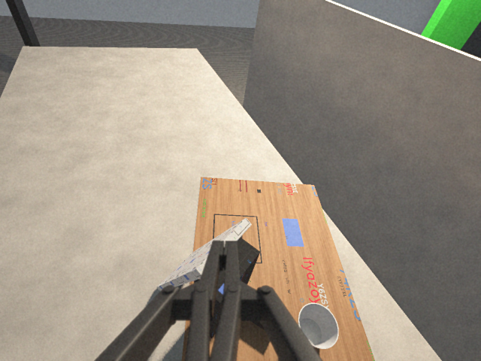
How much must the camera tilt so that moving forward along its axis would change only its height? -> 46°
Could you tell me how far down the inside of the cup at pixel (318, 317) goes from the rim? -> 0.034 metres
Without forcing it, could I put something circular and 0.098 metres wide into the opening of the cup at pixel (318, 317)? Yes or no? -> no
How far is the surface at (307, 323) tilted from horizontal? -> 1°
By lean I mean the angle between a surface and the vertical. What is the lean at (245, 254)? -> 90°
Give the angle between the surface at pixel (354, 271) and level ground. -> 0°
